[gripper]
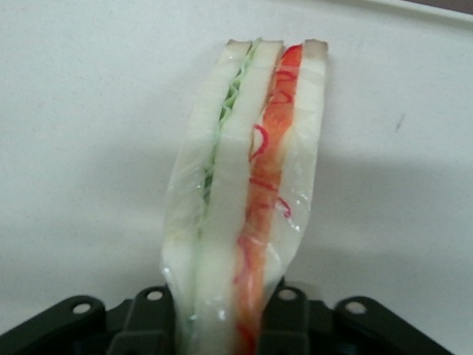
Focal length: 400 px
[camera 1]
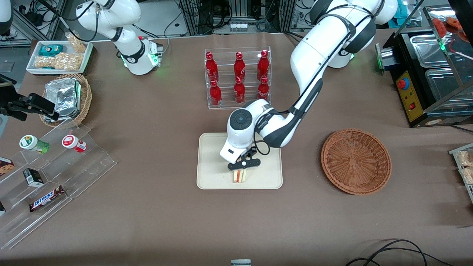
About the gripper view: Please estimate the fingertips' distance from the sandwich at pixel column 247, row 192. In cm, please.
4.8
